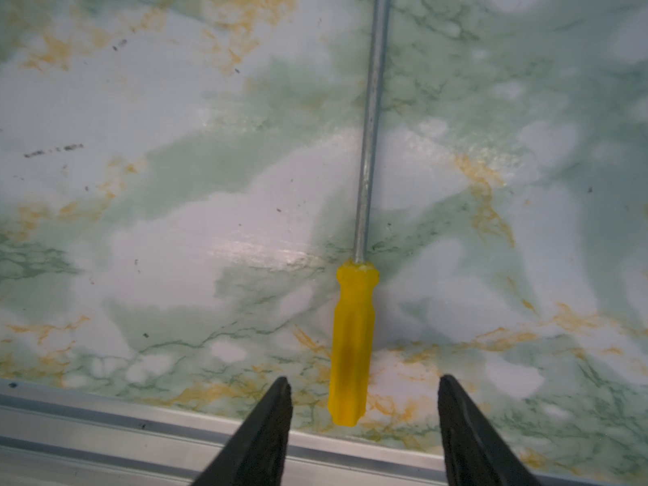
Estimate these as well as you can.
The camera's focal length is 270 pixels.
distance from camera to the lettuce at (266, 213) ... not visible
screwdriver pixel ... (352, 329)
